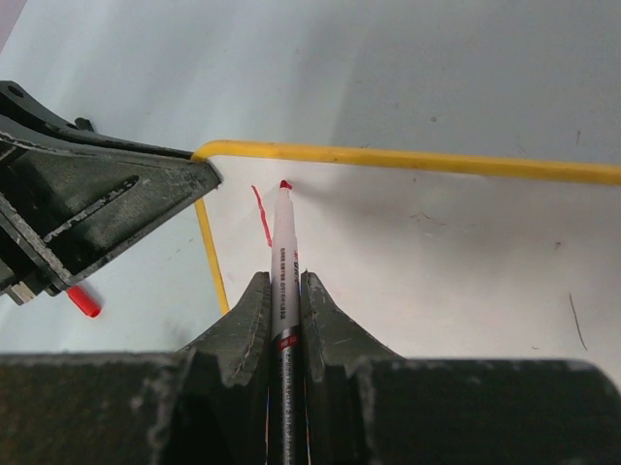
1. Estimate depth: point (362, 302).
0.212 metres
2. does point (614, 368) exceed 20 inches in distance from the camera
nope
